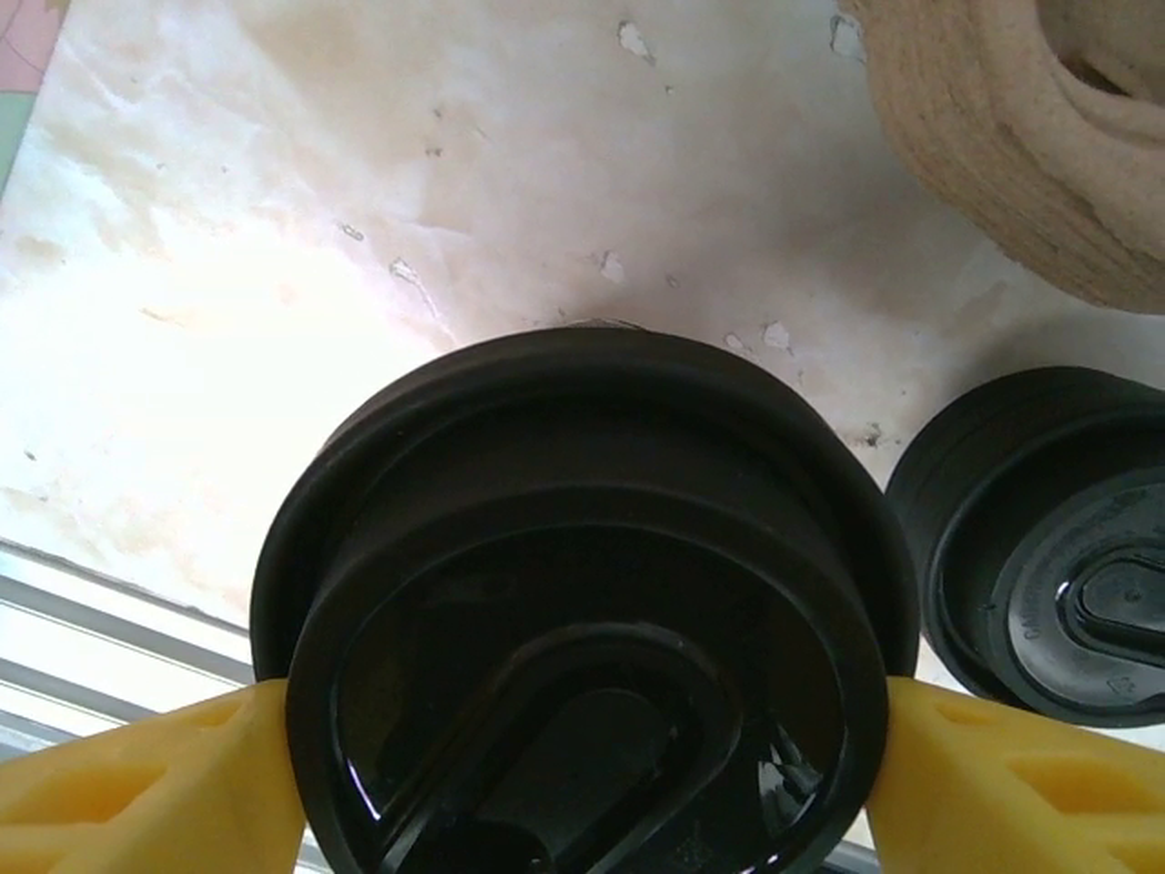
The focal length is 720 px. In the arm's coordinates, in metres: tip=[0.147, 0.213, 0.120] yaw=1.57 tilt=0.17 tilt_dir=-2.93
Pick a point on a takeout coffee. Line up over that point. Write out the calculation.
Takeout coffee: at (583, 619)
Going straight down, the gripper lands at: (587, 715)
Gap right in the image ≈ 0.000 m
Gap up in the image ≈ 0.018 m
Image right, in the arm's axes = (cos(yaw), sin(yaw)) = (cos(1.57), sin(1.57)) = (0.001, 1.000)
Image up, in the arm's axes = (-sin(yaw), cos(yaw)) = (-1.000, 0.001)
Move = gap right * image right + gap up * image up = 0.000 * (0.001, 1.000) + 0.018 * (-1.000, 0.001) = (-0.018, 0.000) m
Goal = tip + move = (0.147, 0.213) + (-0.018, 0.000) = (0.129, 0.213) m
Length of the move = sqrt((-0.018)^2 + 0.000^2) = 0.018 m
Lined up to begin with (within 0.02 m)? 0.018 < 0.02, so yes
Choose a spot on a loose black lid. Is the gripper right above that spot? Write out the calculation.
Loose black lid: at (1065, 556)
Going straight down, the gripper lands at: (587, 715)
Gap right in the image ≈ 0.107 m
Gap up in the image ≈ -0.010 m (measured parallel to the ground, though from here the point appears above the landing spot)
Image right, in the arm's axes = (cos(yaw), sin(yaw)) = (cos(1.57), sin(1.57)) = (0.001, 1.000)
Image up, in the arm's axes = (-sin(yaw), cos(yaw)) = (-1.000, 0.001)
Move = gap right * image right + gap up * image up = 0.107 * (0.001, 1.000) + (-0.010) * (-1.000, 0.001) = (0.010, 0.107) m
Goal = tip + move = (0.147, 0.213) + (0.010, 0.107) = (0.157, 0.320) m
Length of the move = sqrt(0.010^2 + 0.107^2) = 0.107 m
Lined up (within 0.02 m)? 0.107 >= 0.02, so no
